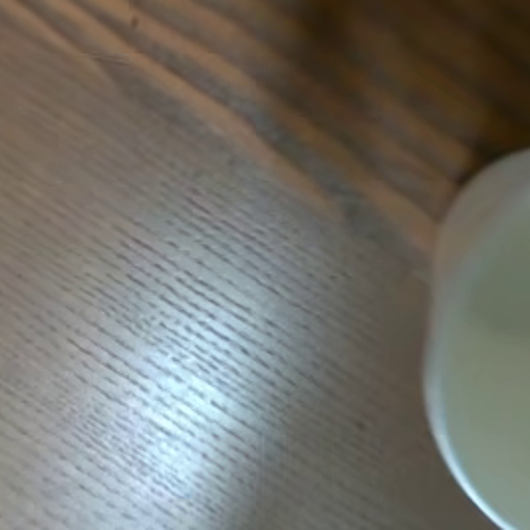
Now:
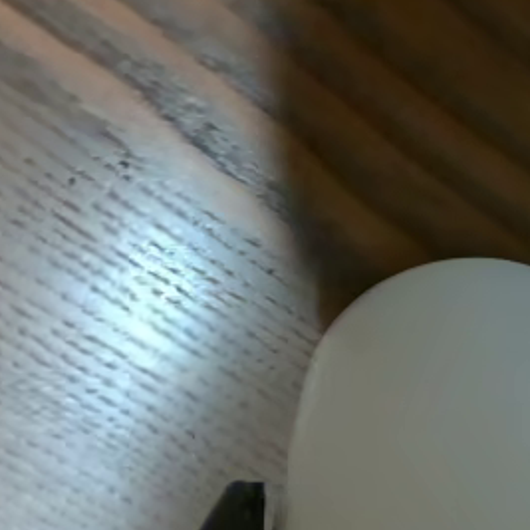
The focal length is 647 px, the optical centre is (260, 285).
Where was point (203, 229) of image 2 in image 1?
[280, 203]
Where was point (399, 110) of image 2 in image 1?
[401, 122]
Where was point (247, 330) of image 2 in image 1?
[308, 273]
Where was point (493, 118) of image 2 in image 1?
[458, 124]
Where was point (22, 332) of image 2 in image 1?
[157, 280]
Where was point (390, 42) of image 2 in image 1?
[392, 82]
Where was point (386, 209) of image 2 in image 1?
[396, 185]
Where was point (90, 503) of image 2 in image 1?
[195, 413]
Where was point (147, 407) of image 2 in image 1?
[239, 334]
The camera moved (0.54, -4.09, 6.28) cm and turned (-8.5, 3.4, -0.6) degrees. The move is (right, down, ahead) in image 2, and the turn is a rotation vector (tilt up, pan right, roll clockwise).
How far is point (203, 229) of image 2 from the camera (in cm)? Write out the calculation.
In image 1: (280, 203)
Lens distortion: small
Without the rotation = (280, 203) rotated by (8.5, -3.4, 0.6) degrees = (243, 103)
Disparity in y = 103 - 229 = -126 px
Pixels from centre = 103 - 285 = -182 px
Depth = (focal length * move down - pixels from centre * move ahead) / disparity = (647 * (-4.09) - (-182) * 6.28) / (-126) = (-2646.23 - (-1142.96)) / (-126) = -1503.27 / (-126) = 11.9 cm
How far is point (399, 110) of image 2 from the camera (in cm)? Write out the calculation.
In image 1: (401, 122)
Lens distortion: small
Without the rotation = (401, 122) rotated by (8.5, -3.4, 0.6) degrees = (369, 19)
Disparity in y = 19 - 110 = -91 px
Pixels from centre = 19 - 285 = -266 px
Depth = (focal length * move down - pixels from centre * move ahead) / disparity = (647 * (-4.09) - (-266) * 6.28) / (-91) = (-2646.23 - (-1670.48)) / (-91) = -975.75 / (-91) = 10.7 cm
